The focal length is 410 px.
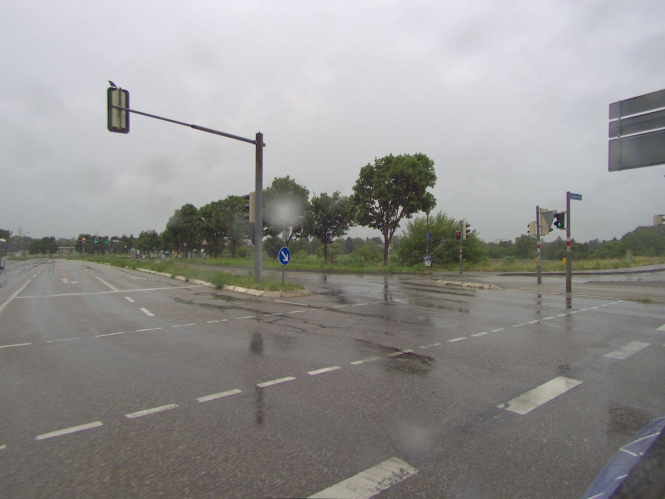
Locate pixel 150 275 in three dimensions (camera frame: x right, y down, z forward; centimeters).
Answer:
(-1062, 144, 2336)

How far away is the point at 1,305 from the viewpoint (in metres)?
10.9

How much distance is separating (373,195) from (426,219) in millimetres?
10329

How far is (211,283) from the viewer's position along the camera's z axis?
52.5 ft

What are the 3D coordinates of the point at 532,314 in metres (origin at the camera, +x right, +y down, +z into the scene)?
(4.43, 1.38, 9.56)

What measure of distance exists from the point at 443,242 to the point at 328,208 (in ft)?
38.0

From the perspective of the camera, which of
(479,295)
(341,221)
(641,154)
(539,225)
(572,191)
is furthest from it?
(341,221)

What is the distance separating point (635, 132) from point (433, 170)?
18609mm

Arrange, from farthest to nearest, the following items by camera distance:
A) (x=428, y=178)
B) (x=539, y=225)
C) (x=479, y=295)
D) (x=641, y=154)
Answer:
(x=428, y=178) → (x=539, y=225) → (x=641, y=154) → (x=479, y=295)

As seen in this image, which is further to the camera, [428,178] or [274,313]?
[428,178]

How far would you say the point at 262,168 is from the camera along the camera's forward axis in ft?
50.1

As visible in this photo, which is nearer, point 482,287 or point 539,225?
point 482,287

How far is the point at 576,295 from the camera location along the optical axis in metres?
13.5

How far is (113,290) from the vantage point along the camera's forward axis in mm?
14877

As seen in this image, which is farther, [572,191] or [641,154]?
[641,154]

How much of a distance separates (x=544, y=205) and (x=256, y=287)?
1341 centimetres

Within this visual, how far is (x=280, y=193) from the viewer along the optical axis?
150 feet

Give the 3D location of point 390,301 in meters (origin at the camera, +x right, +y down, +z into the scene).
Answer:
(1.60, 1.40, 11.68)

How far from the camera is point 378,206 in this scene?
3574 cm

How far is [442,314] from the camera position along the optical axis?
9.39 metres

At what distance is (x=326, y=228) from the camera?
40415mm

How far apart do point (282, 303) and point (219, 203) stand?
2142 inches

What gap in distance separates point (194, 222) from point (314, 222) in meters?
35.2
